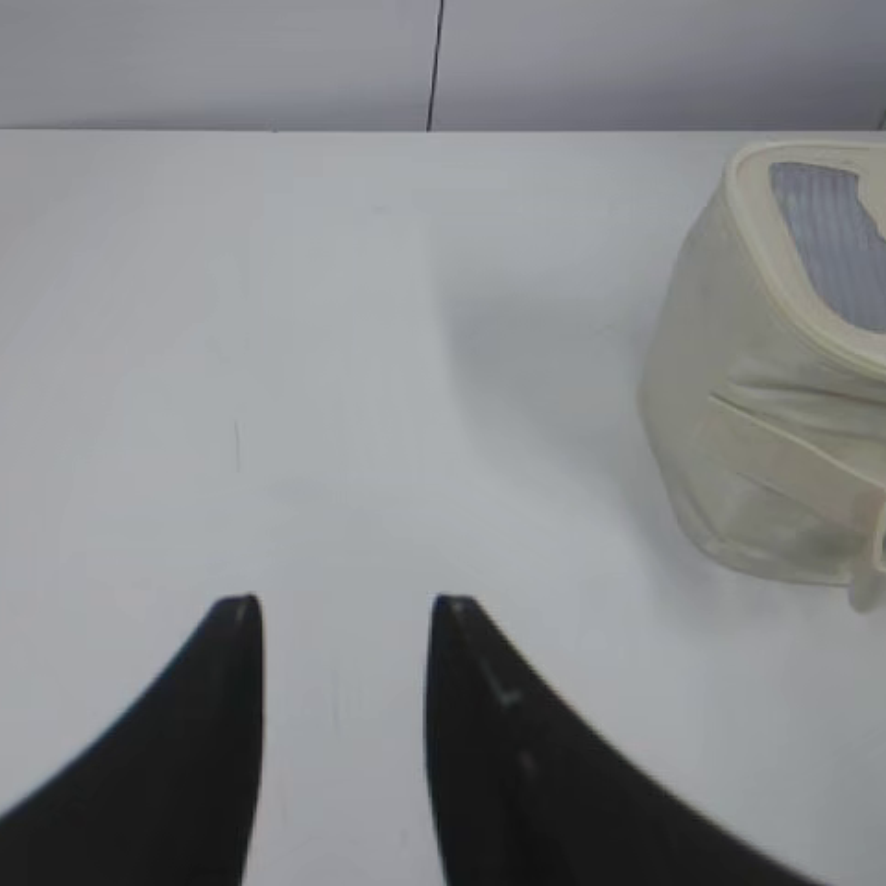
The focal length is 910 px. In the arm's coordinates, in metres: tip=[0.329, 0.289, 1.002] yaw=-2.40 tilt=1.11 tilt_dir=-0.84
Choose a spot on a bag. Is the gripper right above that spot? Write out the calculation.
Bag: pixel (768, 445)
Spot straight below the gripper: below the image
Gap right in the image ~ 0.179 m
Gap up in the image ~ 0.184 m
Image right, in the arm's axes = (cos(yaw), sin(yaw)) = (cos(-2.40), sin(-2.40)) = (-0.737, -0.675)
Image up, in the arm's axes = (-sin(yaw), cos(yaw)) = (0.675, -0.737)
Move = gap right * image right + gap up * image up = 0.179 * (-0.737, -0.675) + 0.184 * (0.675, -0.737) = (-0.008, -0.256) m
Target = tip + move = (0.329, 0.289) + (-0.008, -0.256) = (0.321, 0.033) m
Distance to move = sqrt((-0.008)**2 + (-0.256)**2) = 0.256 m
Lined up (within 0.02 m)? 0.256 >= 0.02, so no
